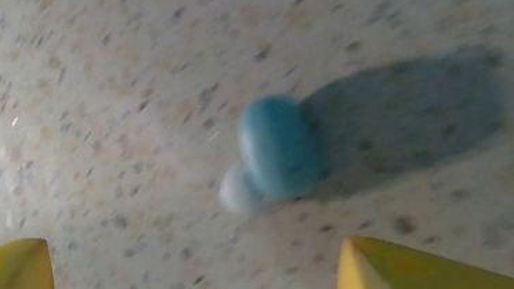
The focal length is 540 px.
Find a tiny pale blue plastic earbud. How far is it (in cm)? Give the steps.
Pixel: (281, 169)
Edges: (246, 110), (278, 201)
Size in the image = √((278 - 246)² + (201 - 110)²) = 96 px
True size ≈ 2.0 cm
Depth = focal length · true size / size in the image = 540 · 2.0 / 96 = 11.2 cm
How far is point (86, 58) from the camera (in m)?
0.15
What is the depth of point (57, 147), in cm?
15.4
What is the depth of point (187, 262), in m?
0.13
